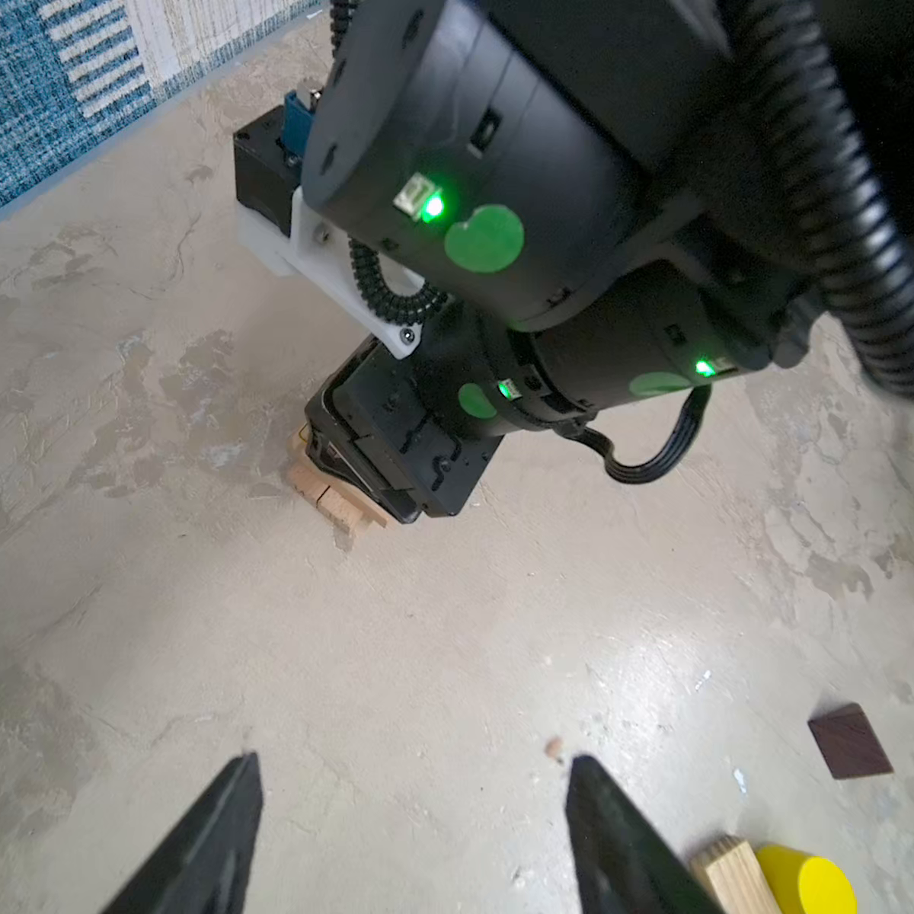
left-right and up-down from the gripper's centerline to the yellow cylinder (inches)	right by 7.6 and down by 7.9
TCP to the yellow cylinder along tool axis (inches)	2.7
